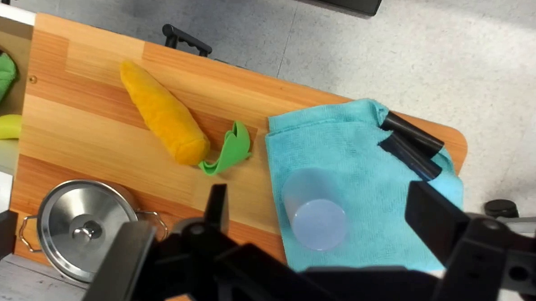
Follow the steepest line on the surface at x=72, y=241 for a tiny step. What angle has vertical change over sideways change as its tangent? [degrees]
6
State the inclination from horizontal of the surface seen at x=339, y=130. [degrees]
23
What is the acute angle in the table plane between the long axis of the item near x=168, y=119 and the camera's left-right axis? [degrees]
47
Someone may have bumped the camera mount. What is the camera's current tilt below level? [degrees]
79
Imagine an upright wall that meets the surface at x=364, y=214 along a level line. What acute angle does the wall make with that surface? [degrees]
88
